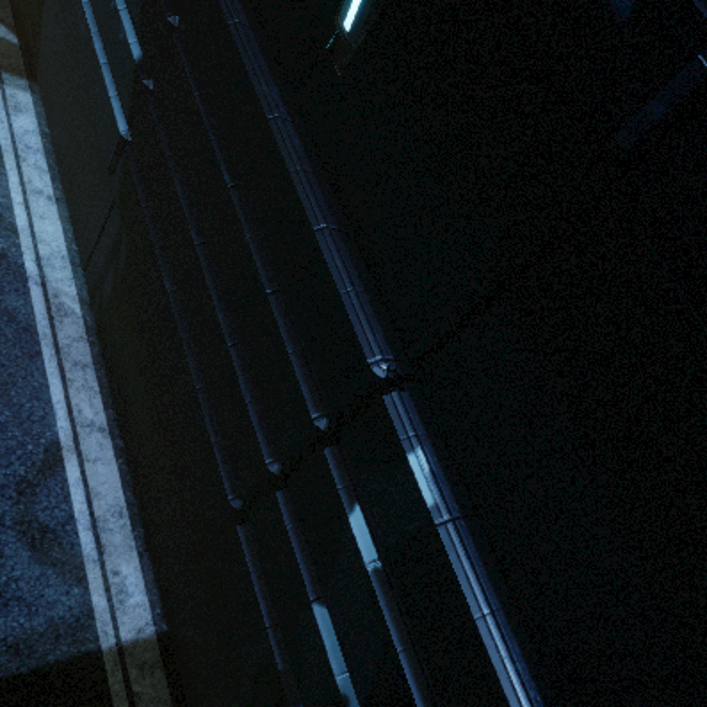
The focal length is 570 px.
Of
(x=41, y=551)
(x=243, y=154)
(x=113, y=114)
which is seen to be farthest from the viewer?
(x=113, y=114)

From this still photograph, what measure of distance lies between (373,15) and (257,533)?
16.8 ft

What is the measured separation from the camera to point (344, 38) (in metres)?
5.66

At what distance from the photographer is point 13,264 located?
35.2 feet

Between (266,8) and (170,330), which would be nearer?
(266,8)

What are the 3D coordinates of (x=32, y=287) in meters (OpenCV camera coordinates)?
(-5.31, -1.00, 10.66)

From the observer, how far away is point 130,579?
8.48 metres

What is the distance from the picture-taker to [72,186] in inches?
469

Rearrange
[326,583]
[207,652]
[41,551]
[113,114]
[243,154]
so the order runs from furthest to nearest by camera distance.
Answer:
[113,114], [41,551], [207,652], [243,154], [326,583]

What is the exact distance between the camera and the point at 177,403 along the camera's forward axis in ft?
25.5

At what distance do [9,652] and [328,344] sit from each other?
579 centimetres

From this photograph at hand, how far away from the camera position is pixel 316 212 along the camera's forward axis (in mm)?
5760

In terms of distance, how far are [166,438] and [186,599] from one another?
2259mm

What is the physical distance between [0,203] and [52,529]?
6165mm

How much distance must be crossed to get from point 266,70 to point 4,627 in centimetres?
734

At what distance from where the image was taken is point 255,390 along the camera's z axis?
652cm

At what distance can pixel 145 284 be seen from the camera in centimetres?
866

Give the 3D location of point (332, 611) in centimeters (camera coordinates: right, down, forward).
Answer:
(-19, 243, 513)

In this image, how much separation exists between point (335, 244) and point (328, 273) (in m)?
0.31

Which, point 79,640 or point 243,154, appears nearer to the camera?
point 243,154

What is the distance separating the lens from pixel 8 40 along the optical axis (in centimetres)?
1414

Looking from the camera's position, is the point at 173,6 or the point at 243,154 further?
the point at 173,6

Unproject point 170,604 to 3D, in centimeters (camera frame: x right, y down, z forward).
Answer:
(-261, 366, 823)
